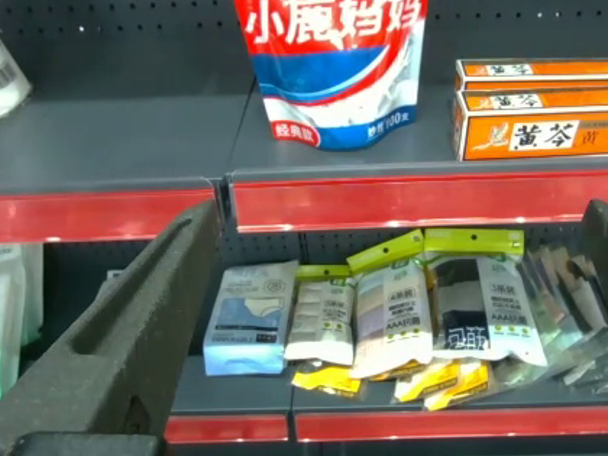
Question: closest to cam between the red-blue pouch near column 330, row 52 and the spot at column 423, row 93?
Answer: The red-blue pouch near column 330, row 52.

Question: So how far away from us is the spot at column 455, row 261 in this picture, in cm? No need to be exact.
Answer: 73cm.

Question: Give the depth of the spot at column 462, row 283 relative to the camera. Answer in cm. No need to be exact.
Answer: 69cm.

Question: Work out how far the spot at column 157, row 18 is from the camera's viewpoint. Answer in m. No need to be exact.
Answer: 0.59m.

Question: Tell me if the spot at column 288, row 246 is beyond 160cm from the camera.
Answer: No.

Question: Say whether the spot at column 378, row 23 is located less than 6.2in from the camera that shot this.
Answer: No.

